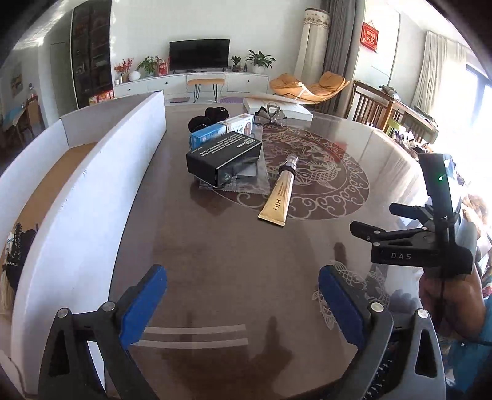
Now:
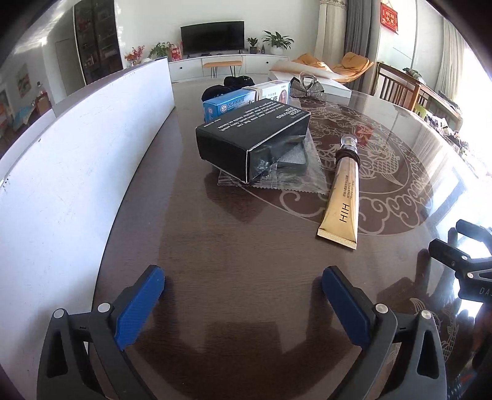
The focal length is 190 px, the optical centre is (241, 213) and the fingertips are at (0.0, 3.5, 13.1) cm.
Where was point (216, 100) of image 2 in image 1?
[199, 133]
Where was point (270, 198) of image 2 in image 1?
[231, 197]
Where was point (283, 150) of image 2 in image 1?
[242, 167]
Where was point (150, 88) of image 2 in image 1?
[150, 120]
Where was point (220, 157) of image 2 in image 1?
[200, 172]
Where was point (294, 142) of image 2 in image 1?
[250, 161]
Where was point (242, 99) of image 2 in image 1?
[217, 132]
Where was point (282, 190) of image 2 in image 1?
[239, 192]
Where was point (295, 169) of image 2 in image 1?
[248, 179]
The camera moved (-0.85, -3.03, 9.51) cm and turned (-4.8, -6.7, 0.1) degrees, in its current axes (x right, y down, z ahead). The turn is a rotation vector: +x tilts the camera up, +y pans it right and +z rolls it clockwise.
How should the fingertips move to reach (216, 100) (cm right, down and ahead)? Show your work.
In image 1: (199, 133)
Lens distortion: too large to triangulate
Estimated depth ~ 16.7 cm
Right of the camera ~ -2.5 cm
Down from the camera ~ -11.4 cm
Offset = (right, down, depth) - fingertips = (-2.5, -11.4, 16.7) - (0.0, 3.5, 13.1) = (-2.5, -14.9, 3.6) cm
Between the fingers? no
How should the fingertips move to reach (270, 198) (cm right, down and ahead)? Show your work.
In image 1: (231, 197)
Lens distortion: small
Without the rotation = (231, 197) rotated by (4.8, 6.7, -0.1) degrees = (253, 181)
Parallax in x = 253 - 270 = -17 px
Pixels from centre = 253 - 241 = 12 px
Depth = (focal length * move right - pixels from centre * move ahead) / parallax = (190 * (-0.85) - 12 * 9.51) / (-17) = (-161.5 - 114.12) / (-17) = -275.62 / (-17) = 16.2 cm
Right of the camera = (x - centre x) * depth / focal length = (270 - 241) * 16.2 / 190 = 2.5 cm
Down from the camera = (y - centre y) * depth / focal length = (198 - 213) * 16.2 / 190 = -1.3 cm
Offset = (right, down, depth) - fingertips = (2.5, -1.3, 16.2) - (0.0, 3.5, 13.1) = (2.5, -4.8, 3.1) cm
Between the fingers? no
